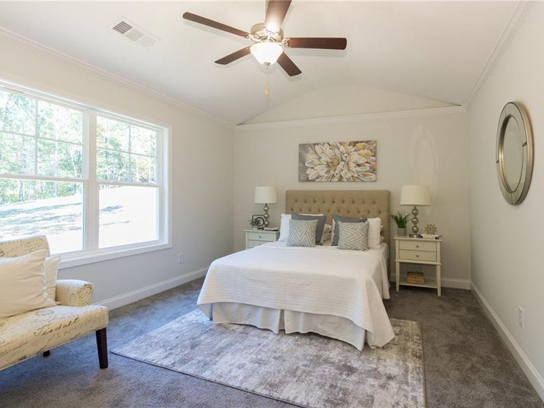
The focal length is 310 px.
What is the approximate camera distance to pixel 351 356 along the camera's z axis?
2.40 metres

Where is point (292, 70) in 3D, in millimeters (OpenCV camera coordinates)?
(175, -1170, 2722)

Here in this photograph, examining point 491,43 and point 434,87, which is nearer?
point 491,43

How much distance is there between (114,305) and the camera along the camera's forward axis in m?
3.47

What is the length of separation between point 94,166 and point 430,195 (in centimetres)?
436

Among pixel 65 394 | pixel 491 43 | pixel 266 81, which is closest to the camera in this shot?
pixel 65 394

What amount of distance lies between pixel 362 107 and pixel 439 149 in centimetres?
129

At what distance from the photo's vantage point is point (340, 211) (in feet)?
15.8

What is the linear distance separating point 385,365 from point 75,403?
2.04m

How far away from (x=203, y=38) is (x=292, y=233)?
244 cm

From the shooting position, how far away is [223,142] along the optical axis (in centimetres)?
541

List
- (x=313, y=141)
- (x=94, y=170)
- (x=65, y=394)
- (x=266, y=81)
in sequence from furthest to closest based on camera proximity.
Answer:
(x=313, y=141) → (x=266, y=81) → (x=94, y=170) → (x=65, y=394)

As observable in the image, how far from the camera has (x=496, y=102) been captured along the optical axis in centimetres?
286

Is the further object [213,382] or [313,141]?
[313,141]

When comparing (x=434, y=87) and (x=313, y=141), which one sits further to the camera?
(x=313, y=141)

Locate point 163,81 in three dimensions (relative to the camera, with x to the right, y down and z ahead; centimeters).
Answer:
(-131, -148, 374)

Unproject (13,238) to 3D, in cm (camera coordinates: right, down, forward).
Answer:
(-228, 30, 274)

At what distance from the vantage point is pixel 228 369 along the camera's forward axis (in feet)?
7.29

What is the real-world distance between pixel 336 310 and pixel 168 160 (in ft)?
9.62

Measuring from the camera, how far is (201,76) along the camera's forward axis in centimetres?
382

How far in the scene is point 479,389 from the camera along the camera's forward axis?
6.57 ft

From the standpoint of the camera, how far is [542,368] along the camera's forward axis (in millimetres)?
1908

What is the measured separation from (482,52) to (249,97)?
2.95m
